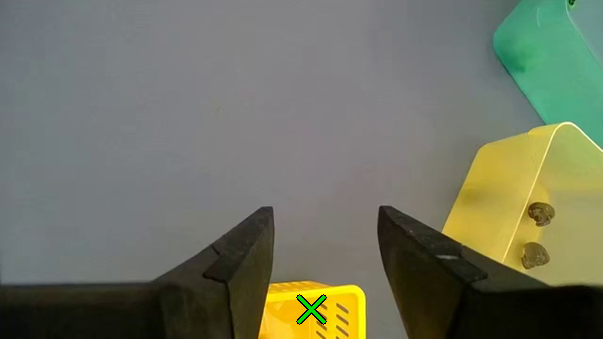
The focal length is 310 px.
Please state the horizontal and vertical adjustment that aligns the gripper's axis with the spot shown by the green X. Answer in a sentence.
Slide 3 mm to the left and 119 mm down.
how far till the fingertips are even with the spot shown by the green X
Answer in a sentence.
The spot shown by the green X is 77 mm ahead.
